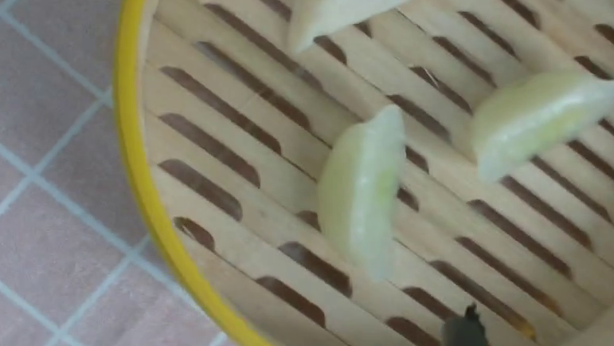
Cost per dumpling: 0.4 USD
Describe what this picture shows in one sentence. A round, slatted bamboo-style steamer with a yellow rim holds several pale green and white dumpling-shaped items, with a tiled surface beside it.
Tell which is farther away: the steamer at (142, 159) or the spot at pixel (75, 222). The spot at pixel (75, 222), by depth.
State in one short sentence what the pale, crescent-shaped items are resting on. The pale crescent-shaped items are resting on a slatted surface with a yellow rim.
Can you tell if the spot at pixel (82, 293) is closer to the camera than the spot at pixel (123, 68)? Return a boolean. false
Estimate the true distance between the steamer at (142, 159) and the spot at pixel (75, 222). Straight line: 75mm.
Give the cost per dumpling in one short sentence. The cost per dumpling is 0.4 USD.
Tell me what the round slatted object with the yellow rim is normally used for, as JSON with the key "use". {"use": "steaming food"}
